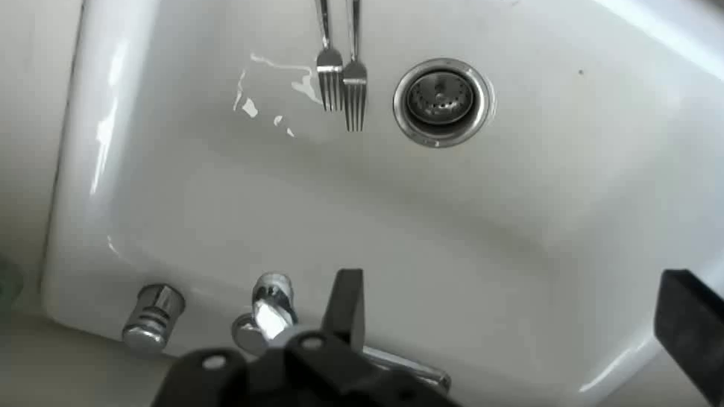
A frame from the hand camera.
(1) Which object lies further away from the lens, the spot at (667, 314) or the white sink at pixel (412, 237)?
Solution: The white sink at pixel (412, 237)
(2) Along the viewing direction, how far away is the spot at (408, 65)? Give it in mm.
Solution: Around 644 mm
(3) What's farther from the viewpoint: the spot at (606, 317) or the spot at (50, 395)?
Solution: The spot at (606, 317)
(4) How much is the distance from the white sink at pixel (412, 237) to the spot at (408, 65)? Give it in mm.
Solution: Around 217 mm
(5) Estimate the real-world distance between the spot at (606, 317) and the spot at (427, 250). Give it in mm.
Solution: Around 242 mm
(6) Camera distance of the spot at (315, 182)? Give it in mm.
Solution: Around 696 mm
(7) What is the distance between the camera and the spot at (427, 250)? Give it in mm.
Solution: Around 710 mm
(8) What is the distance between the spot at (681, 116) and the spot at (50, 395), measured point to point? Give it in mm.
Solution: Around 726 mm
